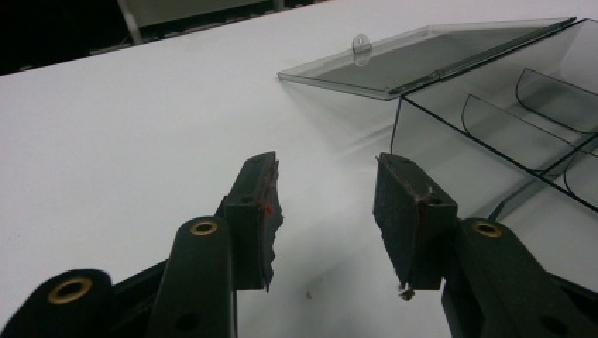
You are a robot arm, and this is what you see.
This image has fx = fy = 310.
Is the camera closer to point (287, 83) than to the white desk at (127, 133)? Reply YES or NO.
NO.
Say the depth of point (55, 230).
Along the camera's viewing axis, point (55, 230) is 150 mm out.
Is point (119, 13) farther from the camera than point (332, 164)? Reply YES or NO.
YES.
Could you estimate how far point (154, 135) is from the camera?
Point (154, 135) appears at a camera distance of 202 mm.
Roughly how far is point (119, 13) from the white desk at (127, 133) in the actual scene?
The real-world distance between point (119, 13) and the white desk at (127, 133) is approximately 1499 mm.
